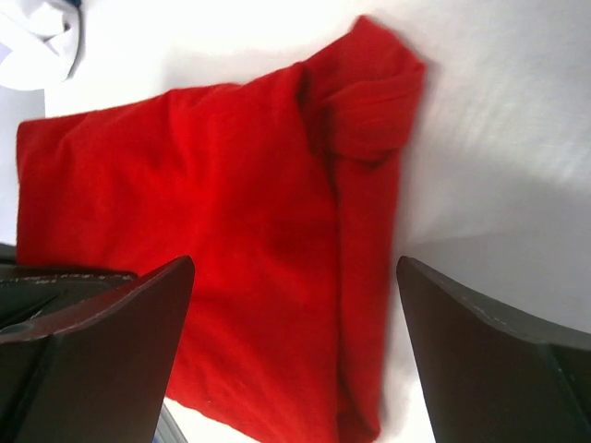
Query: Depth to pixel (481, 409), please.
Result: ~8.4 cm
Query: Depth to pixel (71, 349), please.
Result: ~7.0 cm
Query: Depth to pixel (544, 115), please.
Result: ~12.8 cm
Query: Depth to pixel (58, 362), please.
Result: ~6.7 cm
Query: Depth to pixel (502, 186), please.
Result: ~13.8 cm
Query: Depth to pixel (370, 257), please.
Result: ~15.8 cm
